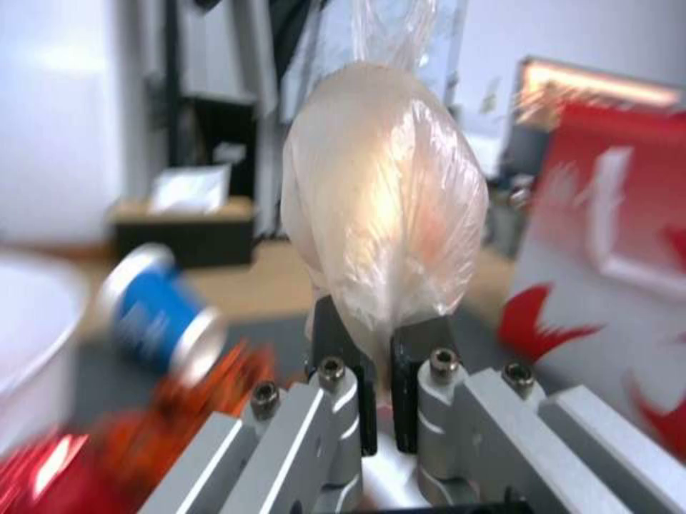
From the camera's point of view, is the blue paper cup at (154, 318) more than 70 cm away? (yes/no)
No
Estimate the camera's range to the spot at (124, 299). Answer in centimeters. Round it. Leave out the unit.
37
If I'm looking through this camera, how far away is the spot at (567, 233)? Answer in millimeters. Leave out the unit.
475
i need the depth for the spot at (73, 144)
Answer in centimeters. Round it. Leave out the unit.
52
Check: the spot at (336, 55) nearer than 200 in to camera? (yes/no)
Yes
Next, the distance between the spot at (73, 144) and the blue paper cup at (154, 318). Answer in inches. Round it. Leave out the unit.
13
